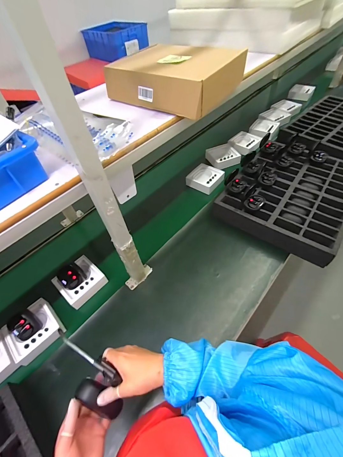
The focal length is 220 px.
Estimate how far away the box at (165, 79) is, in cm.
63.2
